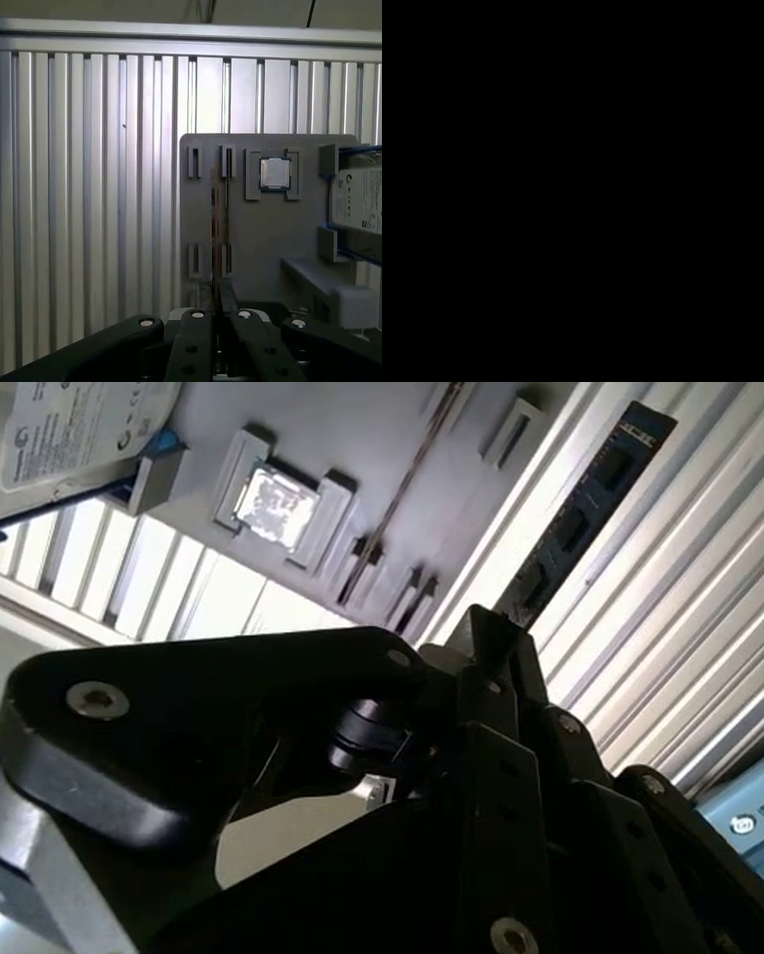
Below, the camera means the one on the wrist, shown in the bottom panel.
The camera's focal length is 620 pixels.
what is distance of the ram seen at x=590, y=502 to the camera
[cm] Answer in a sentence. The ram seen at x=590, y=502 lies at roughly 14.1 cm from the camera.
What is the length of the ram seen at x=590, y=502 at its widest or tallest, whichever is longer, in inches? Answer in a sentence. The longest side of the ram seen at x=590, y=502 is approximately 2.3 in.
